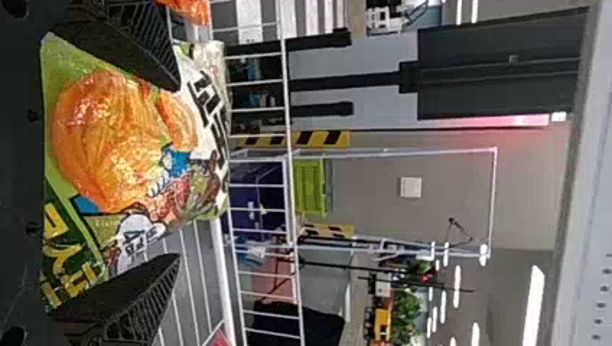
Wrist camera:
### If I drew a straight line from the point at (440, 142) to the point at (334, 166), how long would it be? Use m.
0.676 metres

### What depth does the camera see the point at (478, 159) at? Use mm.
1819 millimetres

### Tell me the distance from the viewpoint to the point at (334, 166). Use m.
2.093 metres

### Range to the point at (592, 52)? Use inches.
9.1 inches

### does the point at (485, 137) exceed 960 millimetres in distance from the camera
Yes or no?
Yes

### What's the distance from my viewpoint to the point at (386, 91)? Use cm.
193.3 centimetres

